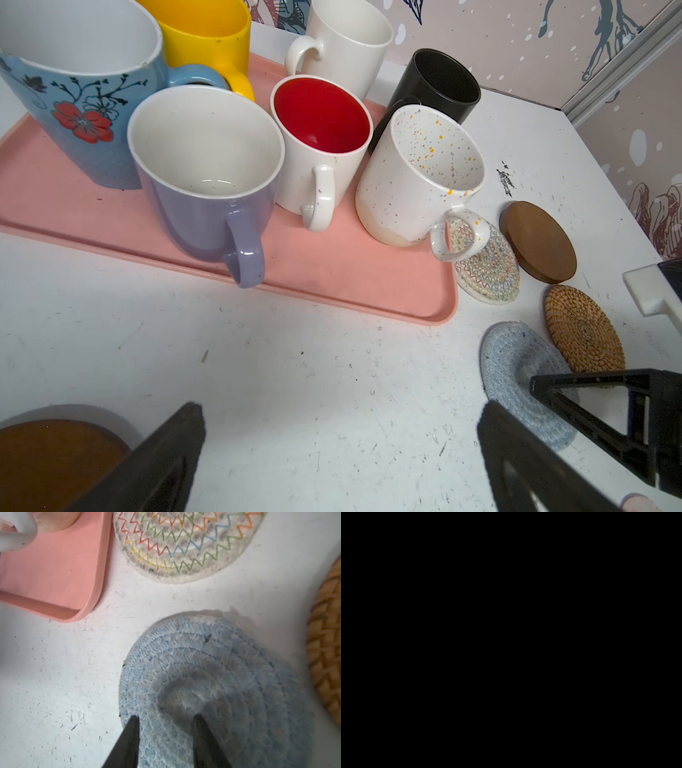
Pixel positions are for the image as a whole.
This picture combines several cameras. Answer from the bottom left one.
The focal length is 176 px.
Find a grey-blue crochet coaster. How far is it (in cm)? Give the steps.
Position in the image: (214, 659)
Endpoints: (118, 697), (308, 697)
Size in pixels = 308 − 118 = 190 px
True size ≈ 11.0 cm
Depth = focal length × true size ÷ size in pixels = 176 × 11.0 ÷ 190 = 10.2 cm
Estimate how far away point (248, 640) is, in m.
0.089
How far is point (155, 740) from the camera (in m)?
0.110
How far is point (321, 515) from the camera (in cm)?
7.8
